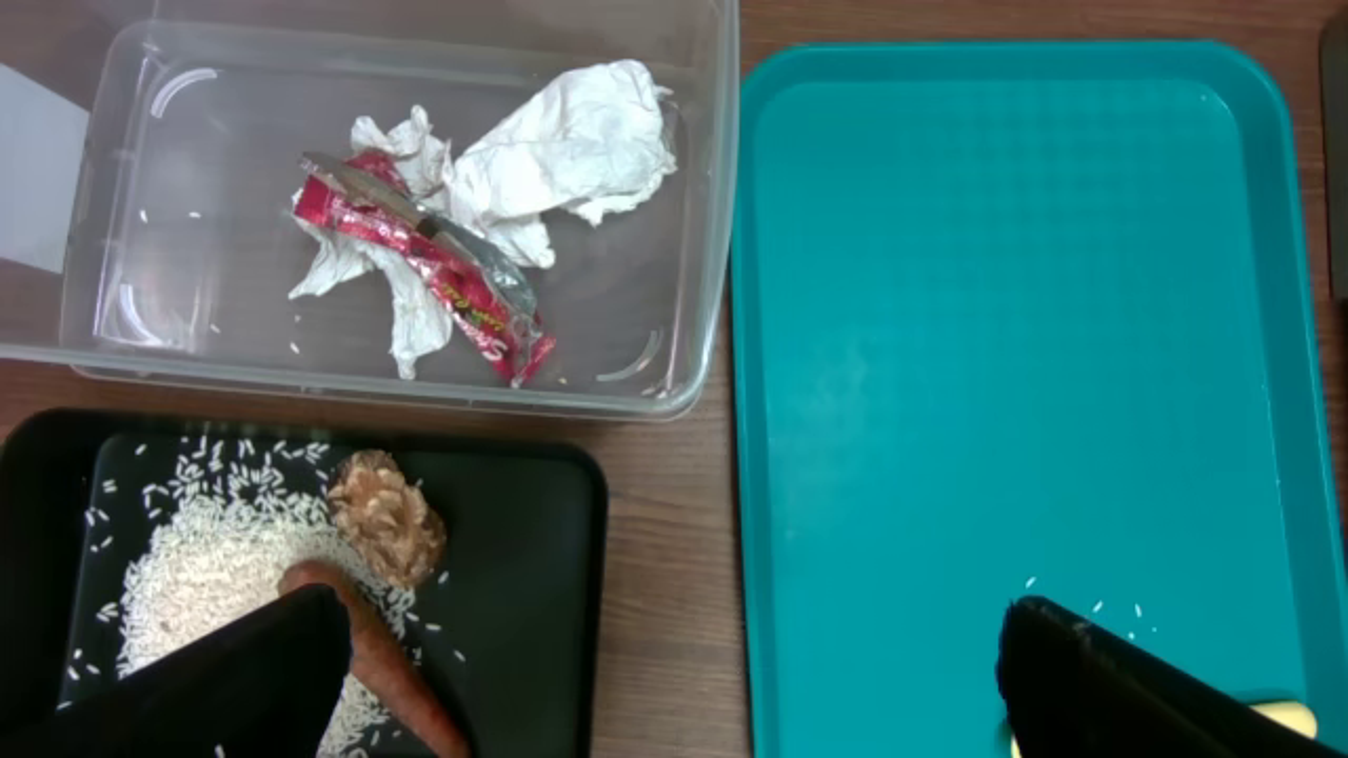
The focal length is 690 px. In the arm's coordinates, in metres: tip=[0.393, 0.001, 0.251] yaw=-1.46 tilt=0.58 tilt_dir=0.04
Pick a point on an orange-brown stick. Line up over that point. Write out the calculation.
Orange-brown stick: pixel (382, 666)
Where the gripper would land: (649, 510)
Gap right in the picture ≈ -0.122 m
Gap up in the picture ≈ -0.071 m
Picture right, in the arm's axes = (cos(yaw), sin(yaw)) = (cos(-1.46), sin(-1.46)) = (0.111, -0.994)
Picture up, in the arm's axes = (-sin(yaw), cos(yaw)) = (0.994, 0.111)
Move = gap right · picture right + gap up · picture up = -0.122 · (0.111, -0.994) + (-0.071) · (0.994, 0.111) = (-0.084, 0.113) m
New position = tip + move = (0.393, 0.001) + (-0.084, 0.113) = (0.309, 0.114) m
Distance to move = √((-0.084)² + 0.113²) = 0.141 m
Lined up before the move (within 0.02 m)? 0.141 ≥ 0.02, so no
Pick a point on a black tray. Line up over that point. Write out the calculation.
Black tray: pixel (517, 495)
Where the gripper would land: (649, 510)
Gap right in the picture ≈ -0.067 m
Gap up in the picture ≈ 0.006 m
Picture right, in the arm's axes = (cos(yaw), sin(yaw)) = (cos(-1.46), sin(-1.46)) = (0.111, -0.994)
Picture up, in the arm's axes = (-sin(yaw), cos(yaw)) = (0.994, 0.111)
Move = gap right · picture right + gap up · picture up = -0.067 · (0.111, -0.994) + 0.006 · (0.994, 0.111) = (-0.001, 0.067) m
New position = tip + move = (0.393, 0.001) + (-0.001, 0.067) = (0.392, 0.068) m
Distance to move = √((-0.001)² + 0.067²) = 0.067 m
Lined up before the move (within 0.02 m)? 0.067 ≥ 0.02, so no
